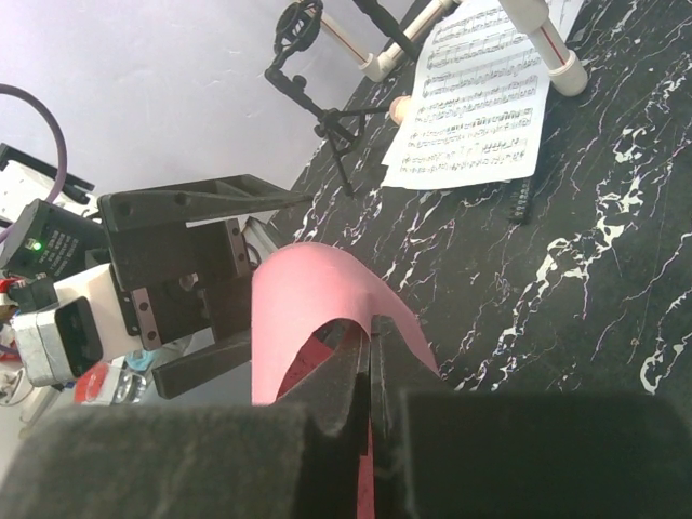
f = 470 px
**The spot at (156, 78) or the spot at (430, 116), which one's closer? Answer in JSON.**
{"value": "spot at (430, 116)"}

**The spot at (580, 176) is how far from the camera? Answer in mm. A rough figure will do. Answer in JSON.**
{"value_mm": 475}

**Give the depth of the spot at (418, 117) relative to the camera. Answer in mm. A rough figure will do. Answer in JSON.**
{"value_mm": 645}

